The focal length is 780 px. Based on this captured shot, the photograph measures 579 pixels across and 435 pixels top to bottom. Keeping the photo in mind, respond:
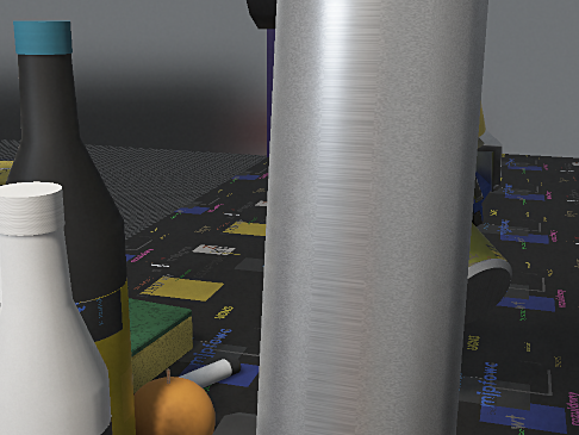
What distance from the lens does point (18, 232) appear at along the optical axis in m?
0.335

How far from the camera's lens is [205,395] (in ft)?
1.780

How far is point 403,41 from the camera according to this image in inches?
7.78

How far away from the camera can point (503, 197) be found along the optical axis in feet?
4.324

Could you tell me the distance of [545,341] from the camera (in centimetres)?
75.0

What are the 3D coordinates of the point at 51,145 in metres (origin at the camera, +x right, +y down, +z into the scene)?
(-0.131, -0.039, 0.427)

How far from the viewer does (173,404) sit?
52.0 centimetres

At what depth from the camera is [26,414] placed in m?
0.341

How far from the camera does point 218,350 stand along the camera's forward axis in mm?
723

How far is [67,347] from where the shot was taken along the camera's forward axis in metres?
0.350
